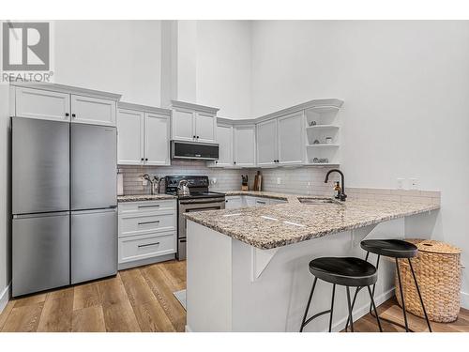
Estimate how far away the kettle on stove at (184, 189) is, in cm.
399.6
